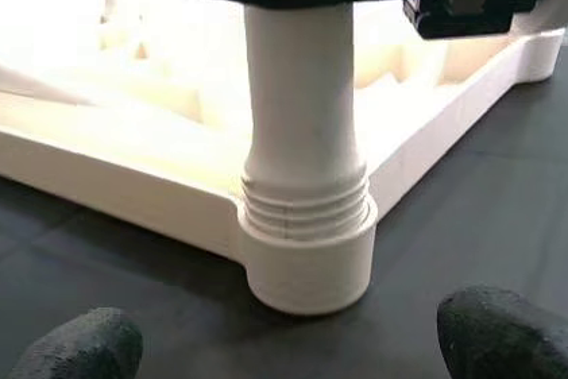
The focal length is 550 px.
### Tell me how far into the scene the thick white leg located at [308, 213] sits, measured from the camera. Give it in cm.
18.0cm.

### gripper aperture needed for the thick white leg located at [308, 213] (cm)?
3.9cm.

